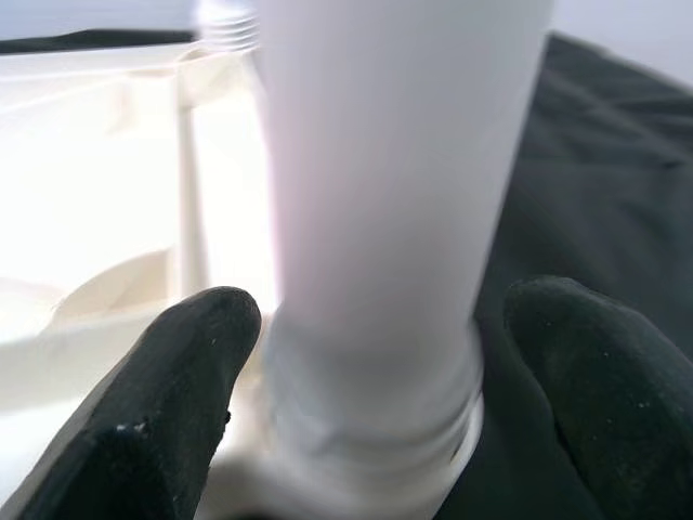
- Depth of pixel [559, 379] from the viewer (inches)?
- Its depth is about 3.2 in.
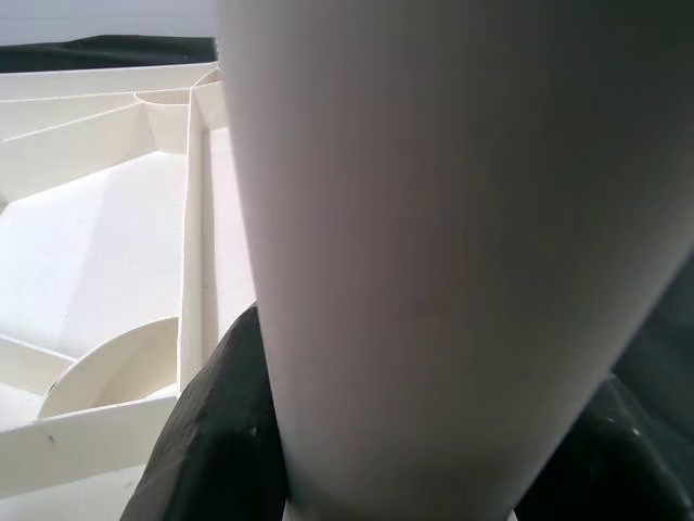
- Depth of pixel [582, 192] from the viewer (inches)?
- Its depth is about 1.7 in.
